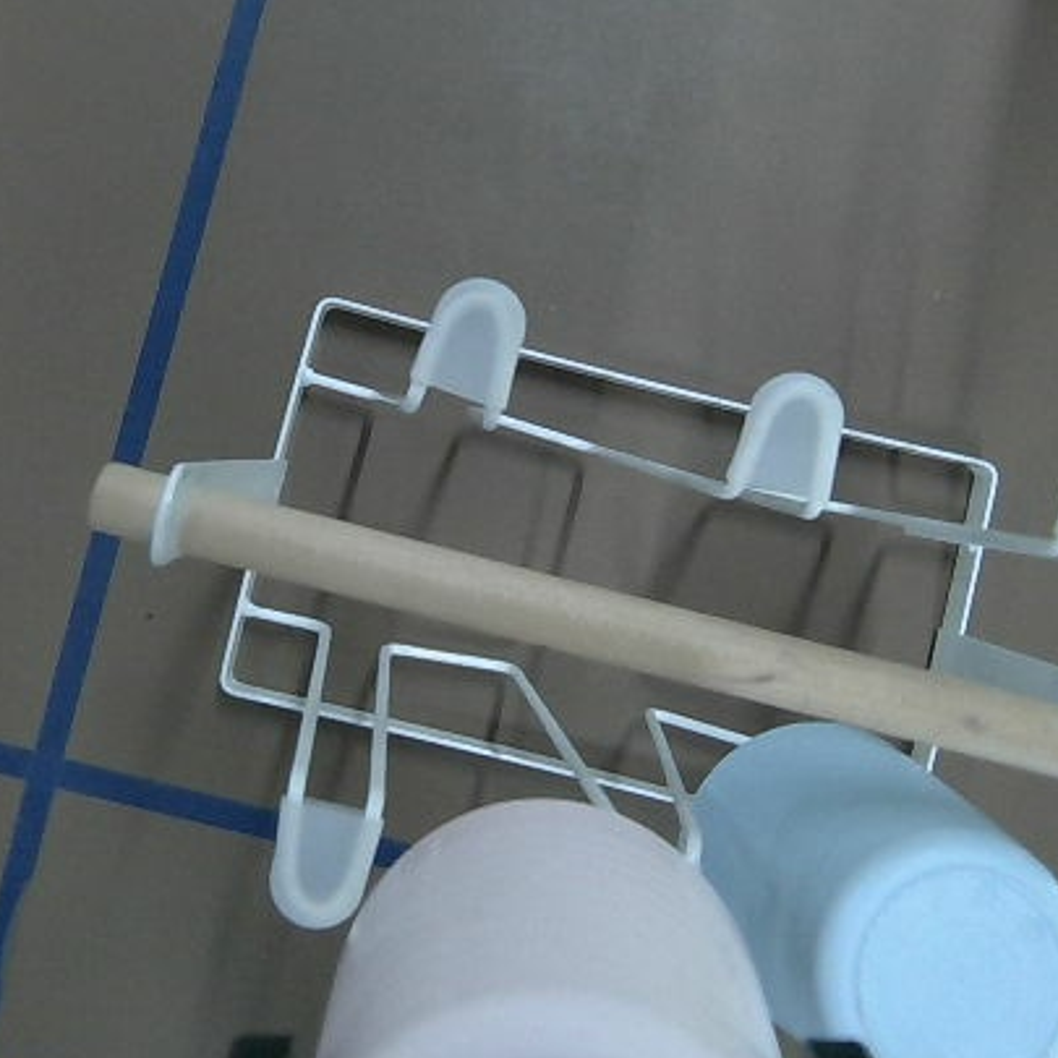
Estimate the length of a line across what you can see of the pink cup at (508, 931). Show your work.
Real span ≈ 5.5 cm
Edges: (351, 931), (737, 931)
Apparent span = 737 − 351 = 386 px
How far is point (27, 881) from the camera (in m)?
0.396
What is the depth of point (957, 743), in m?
0.226
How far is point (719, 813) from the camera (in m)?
0.298
